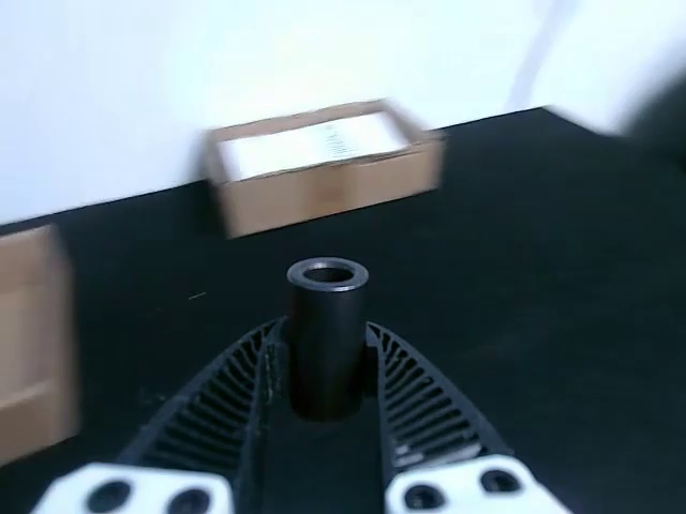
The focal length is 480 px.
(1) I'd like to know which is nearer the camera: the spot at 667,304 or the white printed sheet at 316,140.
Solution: The spot at 667,304 is closer.
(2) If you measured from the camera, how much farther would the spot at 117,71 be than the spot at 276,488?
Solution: Approximately 15.2 cm.
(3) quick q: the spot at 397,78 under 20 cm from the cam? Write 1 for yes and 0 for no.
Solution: 0
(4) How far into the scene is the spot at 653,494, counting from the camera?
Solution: Estimated at 23.0 cm.
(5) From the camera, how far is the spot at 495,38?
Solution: Close to 51.1 cm.
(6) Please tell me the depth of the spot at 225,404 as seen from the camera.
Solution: Approximately 9.6 cm.
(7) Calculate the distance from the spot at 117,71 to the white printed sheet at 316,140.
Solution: approx 16.8 cm
